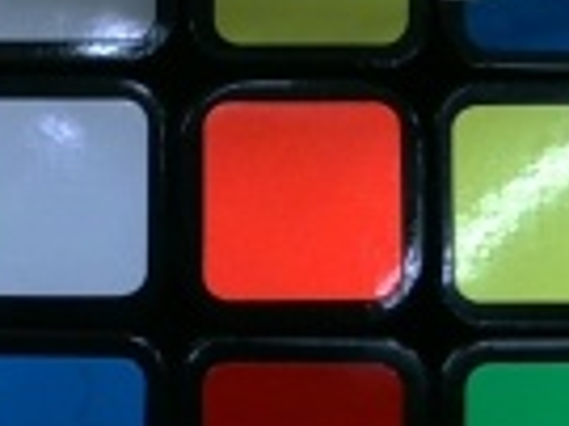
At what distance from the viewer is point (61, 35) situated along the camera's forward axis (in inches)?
2.96

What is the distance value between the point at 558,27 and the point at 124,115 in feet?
0.122

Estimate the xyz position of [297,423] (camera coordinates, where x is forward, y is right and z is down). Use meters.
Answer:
(0.076, 0.001, 0.017)

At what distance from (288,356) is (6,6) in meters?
0.038

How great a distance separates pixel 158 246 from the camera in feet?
0.248

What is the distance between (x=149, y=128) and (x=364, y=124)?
0.018m

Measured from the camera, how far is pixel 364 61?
0.078 meters

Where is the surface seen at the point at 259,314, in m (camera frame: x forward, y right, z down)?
(0.076, -0.002, 0.008)

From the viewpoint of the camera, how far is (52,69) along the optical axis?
0.247 feet

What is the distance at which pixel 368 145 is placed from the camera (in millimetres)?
78

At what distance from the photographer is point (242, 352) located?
0.248 ft

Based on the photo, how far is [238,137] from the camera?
76 mm

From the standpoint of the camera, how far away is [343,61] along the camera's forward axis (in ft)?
0.255

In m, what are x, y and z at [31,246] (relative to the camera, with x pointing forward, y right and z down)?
(0.075, -0.021, 0.003)

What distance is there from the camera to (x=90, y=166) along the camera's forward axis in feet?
0.247
